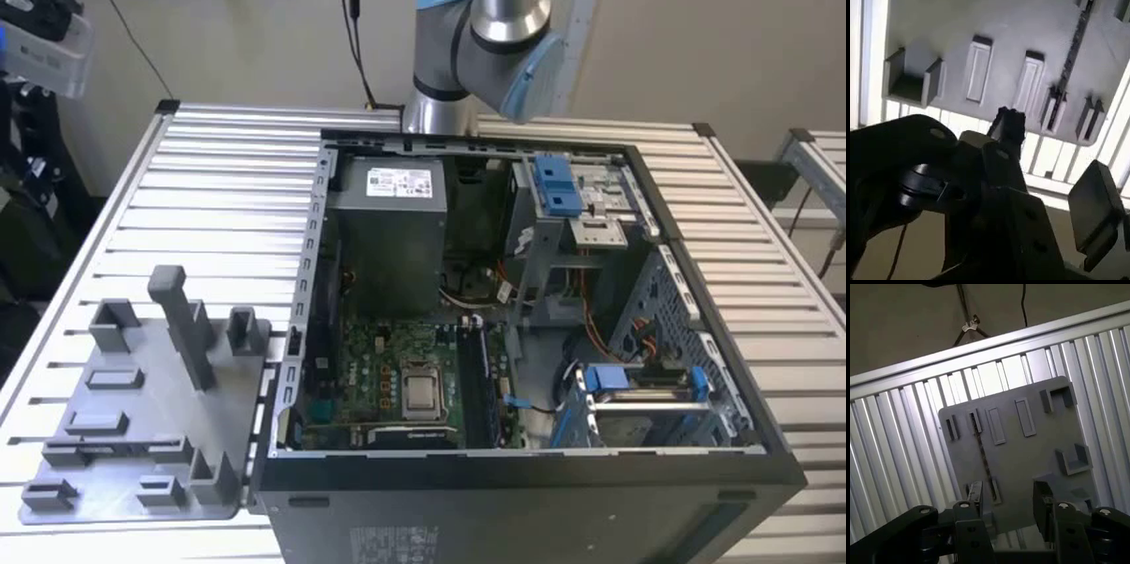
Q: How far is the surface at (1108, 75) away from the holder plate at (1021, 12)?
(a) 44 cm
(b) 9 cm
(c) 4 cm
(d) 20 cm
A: (b)
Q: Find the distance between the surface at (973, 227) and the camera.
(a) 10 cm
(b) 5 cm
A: (a)
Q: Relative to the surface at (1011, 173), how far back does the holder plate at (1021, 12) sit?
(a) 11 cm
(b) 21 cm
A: (b)
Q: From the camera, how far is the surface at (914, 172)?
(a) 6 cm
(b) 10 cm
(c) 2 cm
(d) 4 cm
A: (b)
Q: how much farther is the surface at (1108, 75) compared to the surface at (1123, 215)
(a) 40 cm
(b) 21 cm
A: (b)
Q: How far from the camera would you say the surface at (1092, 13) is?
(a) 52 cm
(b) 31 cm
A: (b)
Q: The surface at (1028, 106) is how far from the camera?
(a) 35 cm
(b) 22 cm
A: (a)
